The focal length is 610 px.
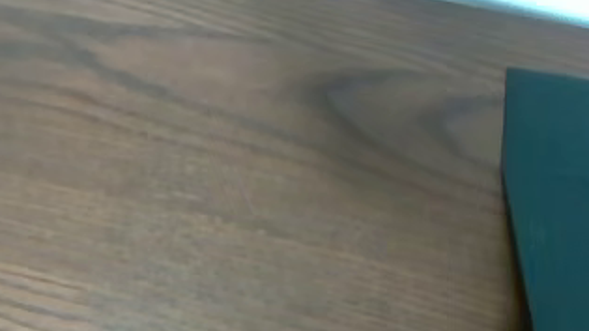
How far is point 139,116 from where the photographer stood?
0.442 meters

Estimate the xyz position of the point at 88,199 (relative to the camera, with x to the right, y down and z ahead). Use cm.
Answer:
(-14.7, 2.4, 41.8)

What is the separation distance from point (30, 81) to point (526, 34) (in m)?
0.380

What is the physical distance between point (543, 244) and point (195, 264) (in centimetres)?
22.5

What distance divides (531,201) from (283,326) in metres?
0.186

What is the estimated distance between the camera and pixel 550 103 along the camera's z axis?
0.476 meters

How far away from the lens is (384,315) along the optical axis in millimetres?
413

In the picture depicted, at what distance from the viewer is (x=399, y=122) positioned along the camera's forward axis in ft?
1.510

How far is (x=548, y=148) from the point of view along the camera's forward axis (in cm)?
46.1

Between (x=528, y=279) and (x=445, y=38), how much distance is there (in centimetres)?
19.5

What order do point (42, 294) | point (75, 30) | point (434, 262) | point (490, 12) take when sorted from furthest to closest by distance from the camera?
1. point (490, 12)
2. point (75, 30)
3. point (434, 262)
4. point (42, 294)

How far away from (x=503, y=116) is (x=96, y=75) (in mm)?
304

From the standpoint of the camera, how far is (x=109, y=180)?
1.391 ft

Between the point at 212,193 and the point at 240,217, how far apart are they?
27mm

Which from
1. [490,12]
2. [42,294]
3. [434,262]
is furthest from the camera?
[490,12]

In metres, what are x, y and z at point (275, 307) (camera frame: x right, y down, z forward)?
(-0.014, 0.096, 0.408)

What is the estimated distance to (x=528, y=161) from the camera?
0.453 metres

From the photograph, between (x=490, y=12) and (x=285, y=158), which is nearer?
(x=285, y=158)

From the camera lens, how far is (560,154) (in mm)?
460

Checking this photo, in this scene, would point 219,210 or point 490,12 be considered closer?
point 219,210

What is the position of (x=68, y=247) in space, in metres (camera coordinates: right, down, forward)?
(-0.158, 0.057, 0.405)

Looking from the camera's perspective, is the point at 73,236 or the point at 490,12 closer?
the point at 73,236

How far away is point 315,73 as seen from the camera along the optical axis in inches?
18.39
